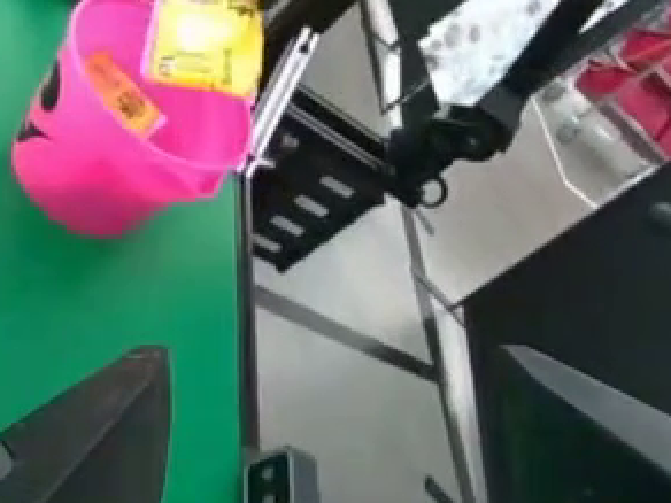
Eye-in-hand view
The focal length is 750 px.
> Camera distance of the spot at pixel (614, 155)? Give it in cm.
Around 486.7 centimeters.
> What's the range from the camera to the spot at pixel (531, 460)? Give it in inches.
3.8 inches or so.
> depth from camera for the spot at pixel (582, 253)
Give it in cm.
Around 241.6 centimeters.
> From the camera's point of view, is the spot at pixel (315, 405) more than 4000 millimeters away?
no
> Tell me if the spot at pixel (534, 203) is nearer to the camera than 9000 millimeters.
yes
